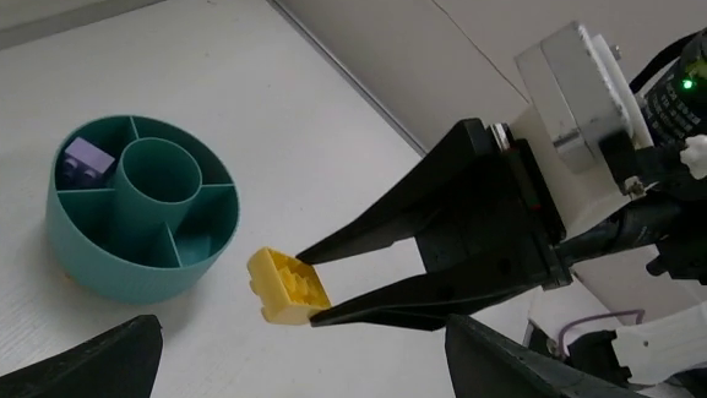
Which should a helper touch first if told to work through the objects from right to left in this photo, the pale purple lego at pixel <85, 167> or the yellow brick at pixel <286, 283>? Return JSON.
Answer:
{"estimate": "the yellow brick"}
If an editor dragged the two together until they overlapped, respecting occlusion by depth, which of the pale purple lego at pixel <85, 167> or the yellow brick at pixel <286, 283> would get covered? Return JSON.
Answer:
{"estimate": "the pale purple lego"}
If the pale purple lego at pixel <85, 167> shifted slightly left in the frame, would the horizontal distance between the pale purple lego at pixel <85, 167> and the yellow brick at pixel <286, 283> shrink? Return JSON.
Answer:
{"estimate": "no"}
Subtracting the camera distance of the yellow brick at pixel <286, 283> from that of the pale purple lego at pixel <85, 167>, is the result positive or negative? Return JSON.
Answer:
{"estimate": "positive"}
